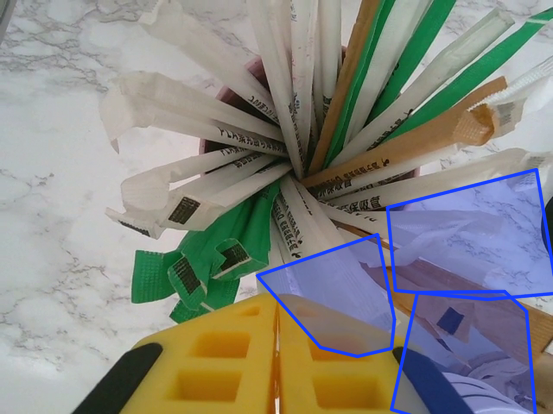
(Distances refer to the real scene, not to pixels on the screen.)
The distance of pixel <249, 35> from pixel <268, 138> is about 19 cm.
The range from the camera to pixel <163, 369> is 6 cm.
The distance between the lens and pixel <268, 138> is 17 cm.
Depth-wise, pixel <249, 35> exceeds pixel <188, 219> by 21 cm.
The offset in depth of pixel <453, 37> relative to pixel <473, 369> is 6 cm.
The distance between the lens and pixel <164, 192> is 10 cm.
